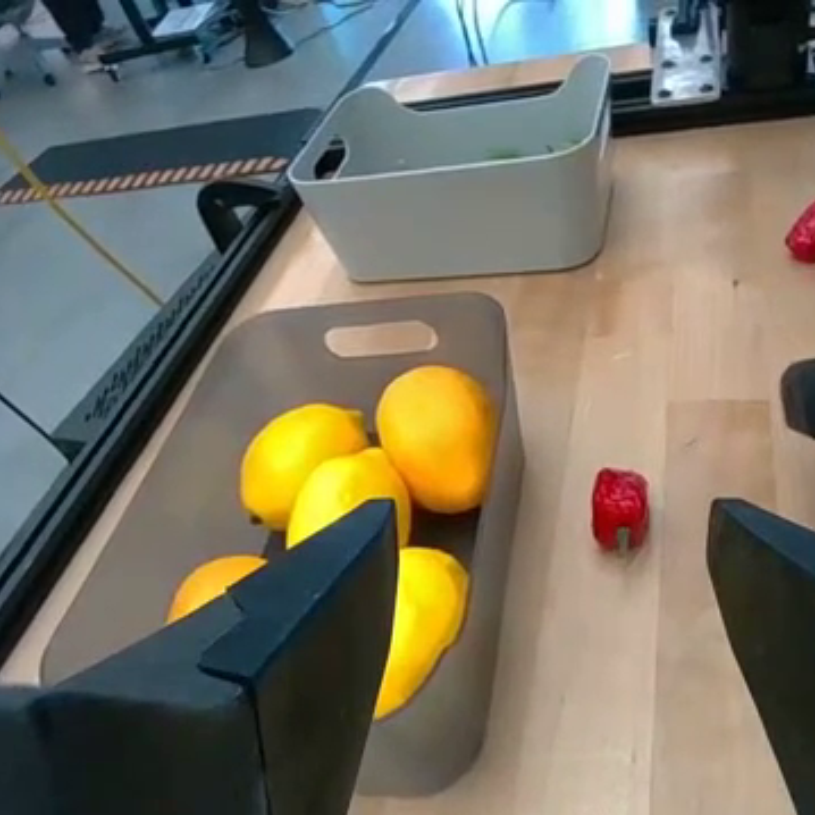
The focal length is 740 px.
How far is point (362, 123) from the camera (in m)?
0.54
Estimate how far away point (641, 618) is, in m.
0.29
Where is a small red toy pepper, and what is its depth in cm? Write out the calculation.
Position in the image: (618, 489)
Edge pixels: (619, 471), (619, 552)
Size in pixels = 552 - 471 = 81 px
Actual size: about 3.4 cm
Depth = focal length * actual size / size in pixels = 740 * 3.4 / 81 = 31.1 cm
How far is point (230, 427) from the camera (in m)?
0.35
